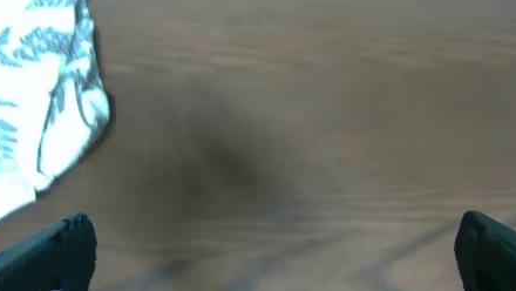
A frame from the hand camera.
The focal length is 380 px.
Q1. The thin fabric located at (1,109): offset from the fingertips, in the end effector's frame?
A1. 21.0 centimeters to the left; 6.8 centimeters down; 19.2 centimeters forward

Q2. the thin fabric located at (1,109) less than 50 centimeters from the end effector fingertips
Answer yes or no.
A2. yes

